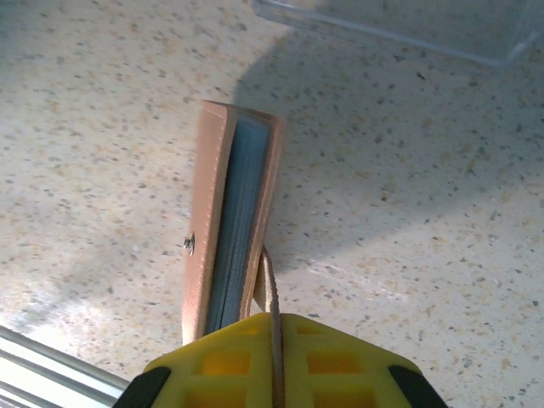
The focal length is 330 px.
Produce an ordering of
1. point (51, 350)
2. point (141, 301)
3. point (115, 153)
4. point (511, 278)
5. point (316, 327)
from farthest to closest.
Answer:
point (51, 350) > point (141, 301) > point (115, 153) > point (511, 278) > point (316, 327)

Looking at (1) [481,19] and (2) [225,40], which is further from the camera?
(2) [225,40]

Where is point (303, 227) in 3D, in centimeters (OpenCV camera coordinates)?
(1.5, 1.0, 16.7)

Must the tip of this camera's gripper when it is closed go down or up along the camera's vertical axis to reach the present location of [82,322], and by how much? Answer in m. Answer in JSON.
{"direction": "down", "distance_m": 0.041}

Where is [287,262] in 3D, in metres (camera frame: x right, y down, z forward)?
(0.008, 0.028, 0.173)

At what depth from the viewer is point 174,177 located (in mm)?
175

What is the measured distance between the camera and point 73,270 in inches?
8.10

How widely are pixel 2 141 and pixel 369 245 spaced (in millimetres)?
216

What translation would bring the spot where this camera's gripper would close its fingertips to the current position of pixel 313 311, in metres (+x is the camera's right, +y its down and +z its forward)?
(0.020, 0.021, 0.084)

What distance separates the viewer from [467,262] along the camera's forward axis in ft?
0.50

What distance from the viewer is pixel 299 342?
7.2cm

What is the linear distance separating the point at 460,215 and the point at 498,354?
75 millimetres

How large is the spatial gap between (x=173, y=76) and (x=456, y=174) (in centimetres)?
13.9

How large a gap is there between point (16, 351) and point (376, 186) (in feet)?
0.89

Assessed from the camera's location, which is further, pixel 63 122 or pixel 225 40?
pixel 63 122

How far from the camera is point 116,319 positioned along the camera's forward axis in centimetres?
20.8

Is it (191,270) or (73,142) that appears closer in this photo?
(191,270)

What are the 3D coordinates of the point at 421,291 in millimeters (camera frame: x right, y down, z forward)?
(72, 41, 162)

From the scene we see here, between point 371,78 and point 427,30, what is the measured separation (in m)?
0.03

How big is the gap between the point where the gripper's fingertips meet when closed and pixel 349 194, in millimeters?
84

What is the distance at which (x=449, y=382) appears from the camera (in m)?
0.17

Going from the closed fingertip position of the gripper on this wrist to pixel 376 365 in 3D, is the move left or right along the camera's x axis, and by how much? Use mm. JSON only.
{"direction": "right", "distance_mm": 18}

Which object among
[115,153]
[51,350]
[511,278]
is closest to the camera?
[511,278]

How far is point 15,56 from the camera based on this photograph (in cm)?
17.7

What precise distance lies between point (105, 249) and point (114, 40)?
0.376 feet

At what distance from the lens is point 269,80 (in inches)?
6.00

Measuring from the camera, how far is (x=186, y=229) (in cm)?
18.1
